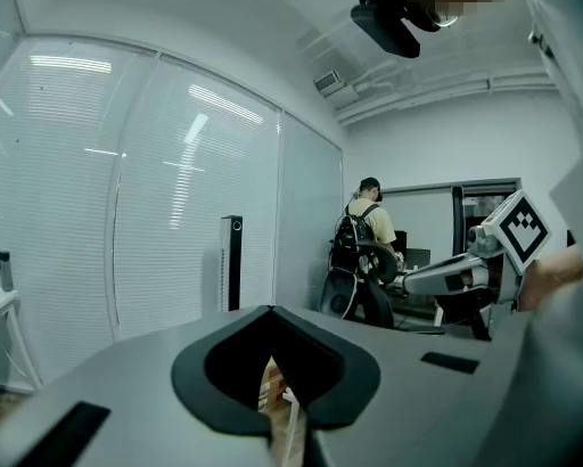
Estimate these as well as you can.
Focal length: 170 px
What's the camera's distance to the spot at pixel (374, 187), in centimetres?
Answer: 165.9 cm, roughly.
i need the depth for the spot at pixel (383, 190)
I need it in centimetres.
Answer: Its depth is about 219.9 cm.
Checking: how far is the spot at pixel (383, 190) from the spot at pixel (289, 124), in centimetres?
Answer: That's roughly 151.8 cm.
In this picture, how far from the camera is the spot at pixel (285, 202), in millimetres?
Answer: About 1548 mm from the camera.
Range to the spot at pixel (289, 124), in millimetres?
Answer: 1577 mm or so.
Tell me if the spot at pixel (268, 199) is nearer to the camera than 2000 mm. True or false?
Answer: true
